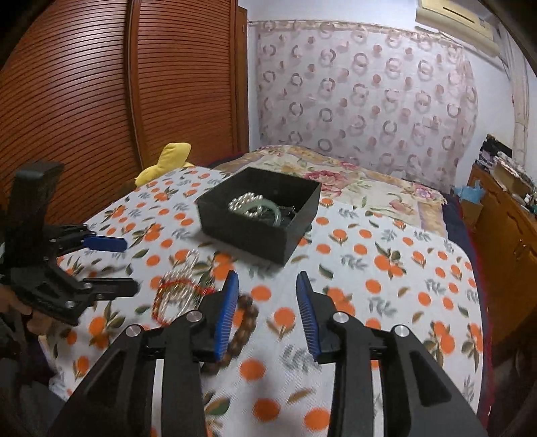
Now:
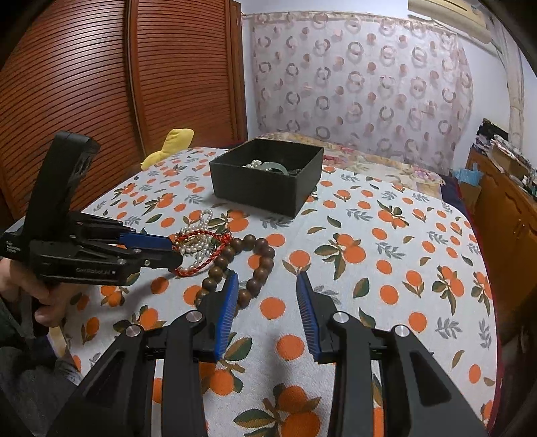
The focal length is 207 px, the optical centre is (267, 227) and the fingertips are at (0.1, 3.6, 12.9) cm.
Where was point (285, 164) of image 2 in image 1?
[278, 200]
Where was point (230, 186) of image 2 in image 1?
[218, 228]
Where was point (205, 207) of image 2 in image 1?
[192, 246]
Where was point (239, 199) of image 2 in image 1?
[227, 240]
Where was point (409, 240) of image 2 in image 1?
[405, 292]
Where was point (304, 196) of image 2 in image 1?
[296, 239]
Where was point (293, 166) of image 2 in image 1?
[287, 203]
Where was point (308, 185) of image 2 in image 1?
[301, 226]
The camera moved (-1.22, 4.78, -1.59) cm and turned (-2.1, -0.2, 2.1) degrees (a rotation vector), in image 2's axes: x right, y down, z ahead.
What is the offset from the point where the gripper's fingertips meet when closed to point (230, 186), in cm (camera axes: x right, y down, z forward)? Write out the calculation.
Match in image 1: (218, 228)
Lens distortion: small
Corrected for the turn = (218, 228) rotated by (2.1, 0.2, -2.1) degrees = (219, 222)
Parallax in y = 222 − 186 = 36 px
Pixels from centre = 222 − 227 = -5 px
Depth = (focal length × move down − pixels from centre × move ahead) / parallax = (207 × 4.78 − (-5) × (-1.59)) / 36 = (989.46 − 7.95) / 36 = 981.51 / 36 = 27.3 cm
Right of the camera = (x − centre x) × depth / focal length = (230 − 267) × 27.3 / 207 = -4.9 cm
Down from the camera = (y − centre y) × depth / focal length = (186 − 227) × 27.3 / 207 = -5.4 cm
From the fingertips = (right, down, depth) − fingertips = (-4.9, -5.4, 27.3) − (0.1, 3.6, 12.9) = (-5.0, -9.0, 14.4) cm
Would closing now pinch that exact spot? no
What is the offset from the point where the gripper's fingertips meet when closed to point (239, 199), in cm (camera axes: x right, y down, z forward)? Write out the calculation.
Match in image 1: (227, 240)
Lens distortion: small
Corrected for the turn = (227, 240) rotated by (2.1, 0.2, -2.1) degrees = (228, 234)
Parallax in y = 234 − 199 = 35 px
Pixels from centre = 234 − 227 = 7 px
Depth = (focal length × move down − pixels from centre × move ahead) / parallax = (207 × 4.78 − 7 × (-1.59)) / 35 = (989.46 − (-11.13)) / 35 = 1000.59 / 35 = 28.6 cm
Right of the camera = (x − centre x) × depth / focal length = (239 − 267) × 28.6 / 207 = -3.9 cm
Down from the camera = (y − centre y) × depth / focal length = (199 − 227) × 28.6 / 207 = -3.9 cm
From the fingertips = (right, down, depth) − fingertips = (-3.9, -3.9, 28.6) − (0.1, 3.6, 12.9) = (-4.0, -7.5, 15.7) cm
Would closing now pinch that exact spot? no
